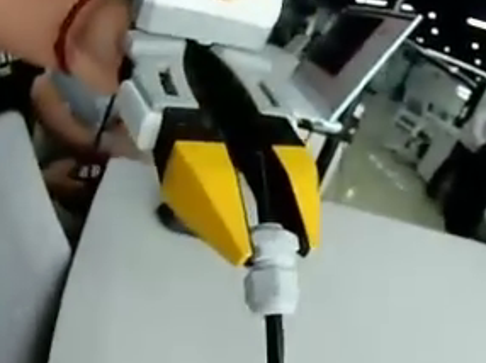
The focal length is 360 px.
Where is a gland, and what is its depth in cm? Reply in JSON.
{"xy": [272, 277], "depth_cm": 12.5}
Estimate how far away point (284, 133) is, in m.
0.164
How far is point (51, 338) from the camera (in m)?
0.287
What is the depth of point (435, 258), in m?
0.676
